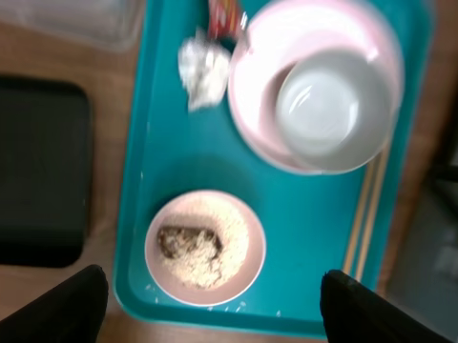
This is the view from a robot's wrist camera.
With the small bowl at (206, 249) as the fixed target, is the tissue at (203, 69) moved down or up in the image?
Down.

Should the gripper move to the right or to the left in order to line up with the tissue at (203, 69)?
Left.

